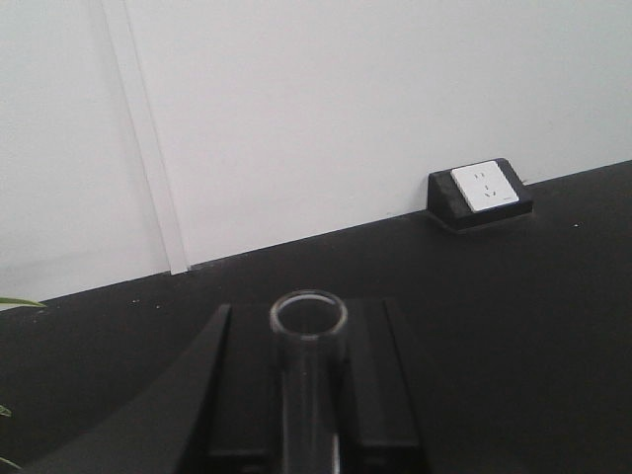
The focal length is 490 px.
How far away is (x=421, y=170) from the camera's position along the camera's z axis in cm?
82.8

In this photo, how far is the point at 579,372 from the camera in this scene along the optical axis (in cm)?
51.6

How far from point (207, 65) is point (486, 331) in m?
0.486

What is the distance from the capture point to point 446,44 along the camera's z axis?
74.5 cm

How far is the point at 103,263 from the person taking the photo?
28.24 inches

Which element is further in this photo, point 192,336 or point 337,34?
point 337,34

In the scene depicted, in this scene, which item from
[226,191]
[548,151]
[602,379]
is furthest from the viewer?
[548,151]

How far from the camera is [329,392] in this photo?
0.094 metres

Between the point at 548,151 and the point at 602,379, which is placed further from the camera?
the point at 548,151

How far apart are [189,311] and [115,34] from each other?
0.364m

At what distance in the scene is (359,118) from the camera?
750 mm

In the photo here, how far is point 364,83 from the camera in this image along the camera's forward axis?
2.393 ft

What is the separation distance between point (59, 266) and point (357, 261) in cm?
43.0

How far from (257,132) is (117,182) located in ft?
0.676

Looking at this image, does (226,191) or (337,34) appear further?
(226,191)

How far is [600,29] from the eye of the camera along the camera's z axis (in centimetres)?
82.1

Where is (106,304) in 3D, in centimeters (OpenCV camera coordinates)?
(-28.0, 12.5, 69.3)

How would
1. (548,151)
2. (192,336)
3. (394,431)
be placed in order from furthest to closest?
(548,151)
(192,336)
(394,431)

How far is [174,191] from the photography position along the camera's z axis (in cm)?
70.5

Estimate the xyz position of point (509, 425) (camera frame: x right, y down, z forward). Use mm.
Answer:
(195, 199, 469)

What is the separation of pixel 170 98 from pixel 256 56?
0.128 meters

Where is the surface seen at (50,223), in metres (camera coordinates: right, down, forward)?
(-0.345, 0.010, 0.669)

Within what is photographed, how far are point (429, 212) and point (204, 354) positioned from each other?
0.793 metres
